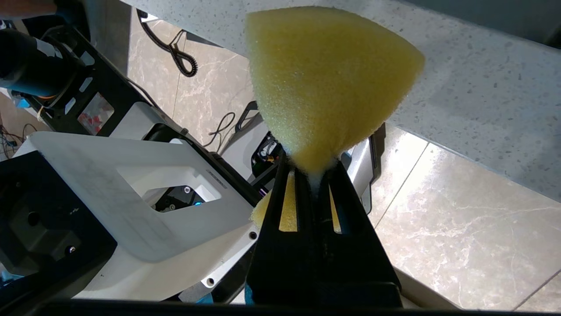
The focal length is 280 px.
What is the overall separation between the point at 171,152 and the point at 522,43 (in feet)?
1.194

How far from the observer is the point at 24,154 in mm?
188

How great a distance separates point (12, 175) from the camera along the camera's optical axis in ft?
0.593

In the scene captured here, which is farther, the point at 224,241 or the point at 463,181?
the point at 463,181

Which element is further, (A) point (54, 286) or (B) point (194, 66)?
(B) point (194, 66)

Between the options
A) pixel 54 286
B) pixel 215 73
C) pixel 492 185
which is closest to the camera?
pixel 54 286

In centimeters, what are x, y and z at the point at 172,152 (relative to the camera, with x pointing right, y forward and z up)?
(-13.9, 36.4, 0.8)

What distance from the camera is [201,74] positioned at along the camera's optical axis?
1.414 meters

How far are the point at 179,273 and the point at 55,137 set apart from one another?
0.151 metres

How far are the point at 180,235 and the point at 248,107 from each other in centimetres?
89.2

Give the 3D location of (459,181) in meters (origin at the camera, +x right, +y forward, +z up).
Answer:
(0.667, 1.052, -0.085)

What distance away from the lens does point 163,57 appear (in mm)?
1500

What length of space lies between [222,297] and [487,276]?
1152mm

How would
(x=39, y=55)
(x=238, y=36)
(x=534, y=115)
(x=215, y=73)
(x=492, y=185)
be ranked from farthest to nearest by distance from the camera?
(x=215, y=73) → (x=492, y=185) → (x=39, y=55) → (x=238, y=36) → (x=534, y=115)

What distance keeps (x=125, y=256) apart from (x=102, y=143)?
0.127 meters

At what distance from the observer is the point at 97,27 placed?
1.662 meters

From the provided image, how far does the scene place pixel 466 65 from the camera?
23.0 cm

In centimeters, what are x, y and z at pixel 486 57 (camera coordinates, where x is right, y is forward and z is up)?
(16.3, 22.2, 8.0)

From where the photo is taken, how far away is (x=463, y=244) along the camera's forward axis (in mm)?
1101

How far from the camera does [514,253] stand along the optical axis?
103.3cm

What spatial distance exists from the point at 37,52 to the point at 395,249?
4.241 feet

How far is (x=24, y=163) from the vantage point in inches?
7.29
